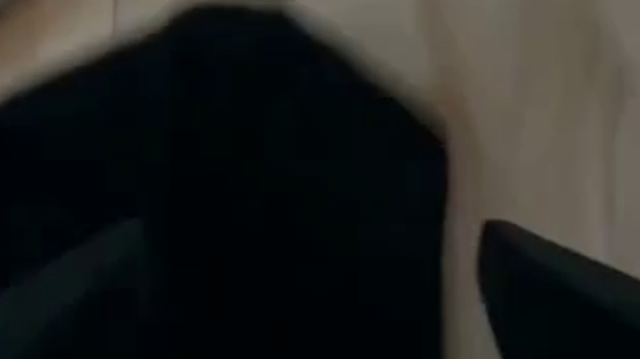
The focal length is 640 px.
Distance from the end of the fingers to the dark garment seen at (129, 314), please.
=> 1.4 inches
